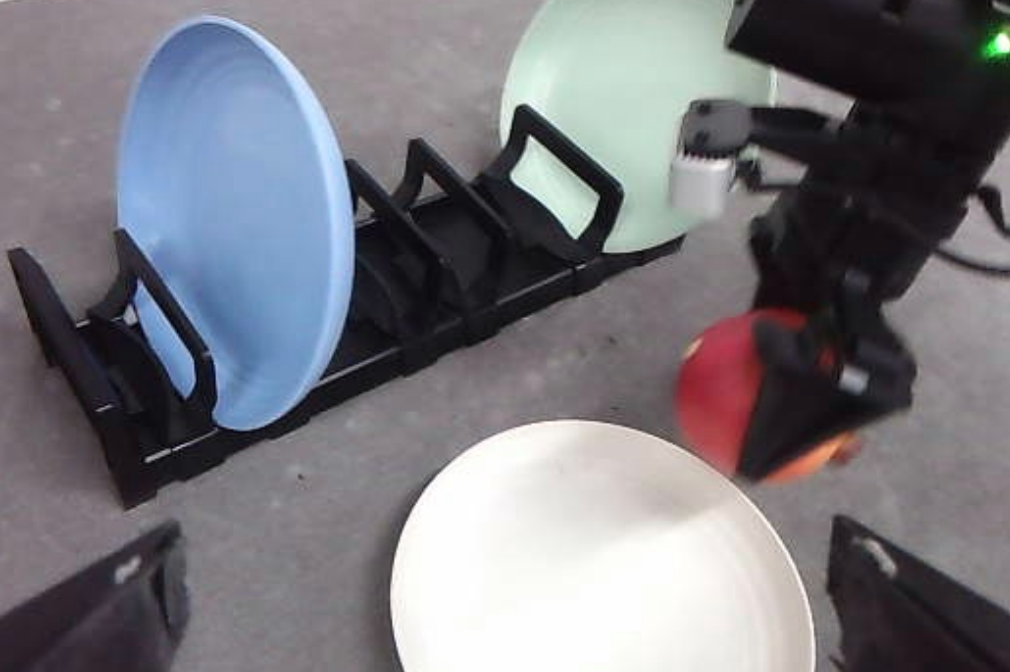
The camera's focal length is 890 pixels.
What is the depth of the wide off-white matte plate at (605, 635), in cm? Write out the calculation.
Actual size ≈ 20.2 cm
Edge pixels: (393, 612), (808, 612)
Size in pixels = 808 − 393 = 415 px
Depth = focal length × actual size ÷ size in pixels = 890 × 20.2 ÷ 415 = 43.3 cm
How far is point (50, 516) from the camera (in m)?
0.44
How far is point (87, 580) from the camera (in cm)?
10.4
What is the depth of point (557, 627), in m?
0.43
